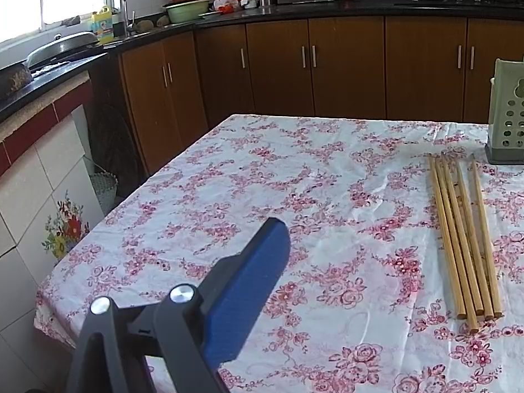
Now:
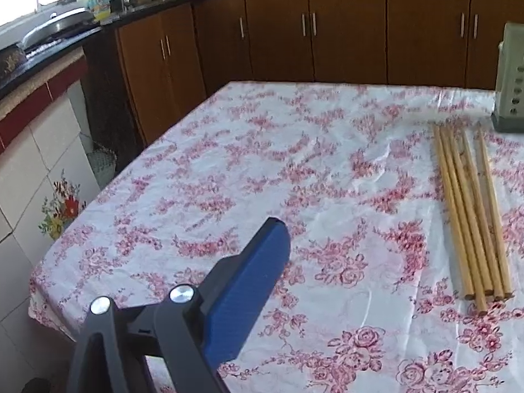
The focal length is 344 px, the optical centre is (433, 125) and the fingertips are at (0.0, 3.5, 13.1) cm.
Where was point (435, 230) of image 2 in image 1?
[429, 256]
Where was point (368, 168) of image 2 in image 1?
[366, 198]
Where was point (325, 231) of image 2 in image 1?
[326, 257]
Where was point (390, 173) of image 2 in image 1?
[388, 204]
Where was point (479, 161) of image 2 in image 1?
[472, 191]
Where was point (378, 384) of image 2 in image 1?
out of view
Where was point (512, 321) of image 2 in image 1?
[502, 338]
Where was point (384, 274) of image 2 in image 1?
[381, 297]
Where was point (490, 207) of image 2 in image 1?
[482, 235]
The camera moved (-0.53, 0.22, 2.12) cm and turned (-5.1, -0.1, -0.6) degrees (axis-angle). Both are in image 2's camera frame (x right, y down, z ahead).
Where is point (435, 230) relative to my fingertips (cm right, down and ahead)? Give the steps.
In image 1: (429, 256)
Lens distortion: small
Without the rotation = (429, 256) rotated by (5.1, 0.1, 0.6) degrees = (429, 222)
Disparity in y = 222 - 230 = -8 px, too small to triangulate
Depth ≈ 28.4 cm
Right of the camera ≈ 0.1 cm
Down from the camera ≈ 8.9 cm
Offset = (right, down, depth) - fingertips = (0.1, 8.9, 28.4) - (0.0, 3.5, 13.1) = (0.1, 5.4, 15.3) cm
Between the fingers? no
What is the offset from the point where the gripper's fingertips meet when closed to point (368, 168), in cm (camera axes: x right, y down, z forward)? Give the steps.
In image 1: (366, 198)
Lens distortion: small
Without the rotation = (366, 198) rotated by (5.1, 0.1, 0.6) degrees = (367, 166)
Disparity in y = 166 - 168 = -2 px, too small to triangulate
Depth ≈ 35.8 cm
Right of the camera ≈ -7.0 cm
Down from the camera ≈ 4.5 cm
Offset = (right, down, depth) - fingertips = (-7.0, 4.5, 35.8) - (0.0, 3.5, 13.1) = (-7.0, 1.0, 22.7) cm
Between the fingers? no
